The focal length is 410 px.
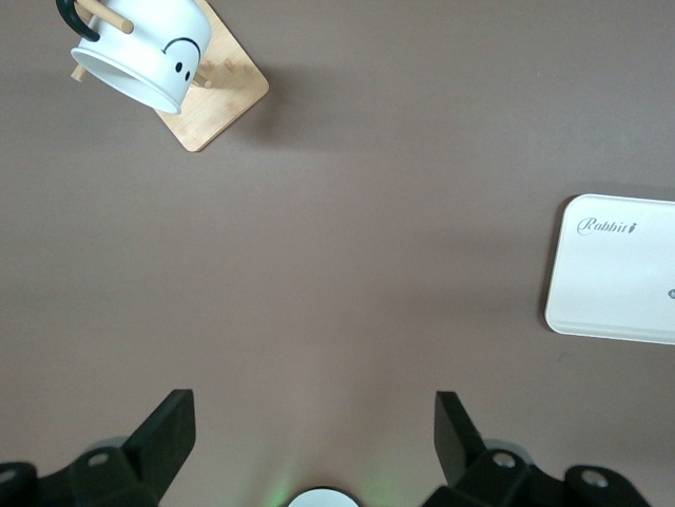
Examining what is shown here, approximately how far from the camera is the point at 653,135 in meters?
0.600

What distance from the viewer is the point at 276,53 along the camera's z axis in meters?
0.604

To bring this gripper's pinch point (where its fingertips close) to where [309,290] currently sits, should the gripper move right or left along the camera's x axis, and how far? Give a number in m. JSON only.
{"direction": "left", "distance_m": 0.040}

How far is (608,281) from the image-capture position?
2.086 ft

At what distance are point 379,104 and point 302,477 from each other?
644mm

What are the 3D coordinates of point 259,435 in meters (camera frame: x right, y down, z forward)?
(-0.142, 0.311, 0.713)

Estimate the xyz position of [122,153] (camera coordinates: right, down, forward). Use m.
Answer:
(-0.343, -0.164, 0.639)

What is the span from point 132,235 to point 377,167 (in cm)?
40.8

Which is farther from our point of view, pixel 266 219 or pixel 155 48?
pixel 266 219

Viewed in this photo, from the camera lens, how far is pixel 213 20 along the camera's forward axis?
59.0 centimetres

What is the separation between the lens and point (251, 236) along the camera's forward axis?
652 millimetres

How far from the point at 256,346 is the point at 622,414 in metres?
0.622

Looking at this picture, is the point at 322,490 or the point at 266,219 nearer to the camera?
the point at 266,219

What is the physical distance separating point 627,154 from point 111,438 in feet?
3.196

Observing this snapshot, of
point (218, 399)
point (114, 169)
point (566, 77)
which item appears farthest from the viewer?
point (218, 399)

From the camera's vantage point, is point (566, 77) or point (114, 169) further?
point (114, 169)

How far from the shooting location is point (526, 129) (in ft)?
1.990

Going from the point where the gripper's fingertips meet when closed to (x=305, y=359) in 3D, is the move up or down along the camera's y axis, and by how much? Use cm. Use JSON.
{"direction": "down", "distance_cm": 10.8}

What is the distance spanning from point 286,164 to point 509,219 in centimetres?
35.6

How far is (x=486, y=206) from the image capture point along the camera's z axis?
628 millimetres

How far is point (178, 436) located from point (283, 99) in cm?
56.4

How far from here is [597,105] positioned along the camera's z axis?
23.48 inches

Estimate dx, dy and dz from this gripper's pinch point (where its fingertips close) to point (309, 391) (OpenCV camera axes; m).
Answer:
(-0.043, 0.164, 0.530)

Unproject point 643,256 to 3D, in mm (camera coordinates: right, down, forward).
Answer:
(469, -3, 627)

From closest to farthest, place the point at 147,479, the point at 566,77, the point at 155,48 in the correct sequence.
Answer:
the point at 147,479, the point at 155,48, the point at 566,77

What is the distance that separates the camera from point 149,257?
0.666 metres

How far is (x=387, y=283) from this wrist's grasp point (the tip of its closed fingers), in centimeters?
50.0
